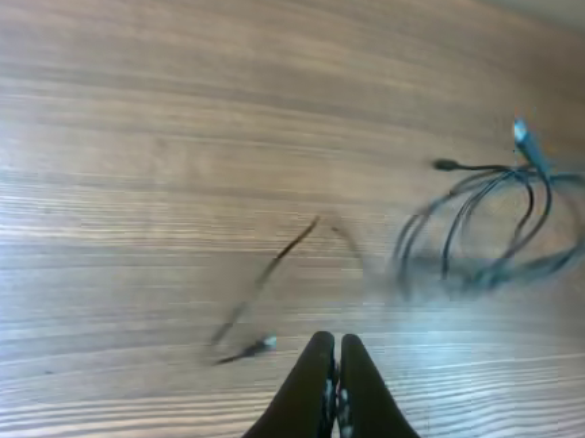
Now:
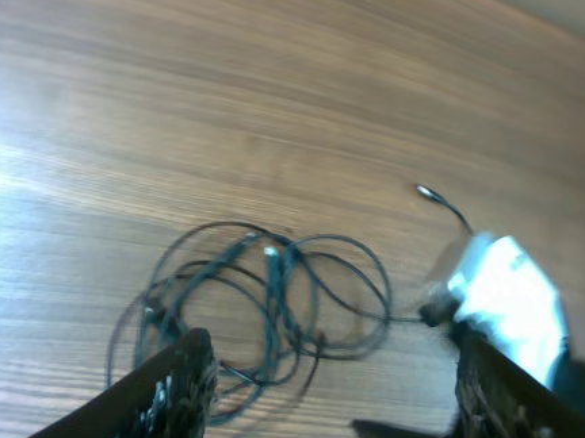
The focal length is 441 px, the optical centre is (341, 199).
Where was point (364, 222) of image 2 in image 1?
[292, 209]
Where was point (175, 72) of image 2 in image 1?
[64, 81]
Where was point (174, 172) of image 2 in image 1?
[79, 187]
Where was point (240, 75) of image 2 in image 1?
[138, 75]
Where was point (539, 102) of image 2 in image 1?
[450, 68]
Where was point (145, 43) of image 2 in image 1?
[25, 54]
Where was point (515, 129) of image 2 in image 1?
[430, 97]
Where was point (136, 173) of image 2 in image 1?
[35, 194]
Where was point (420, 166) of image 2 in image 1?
[342, 147]
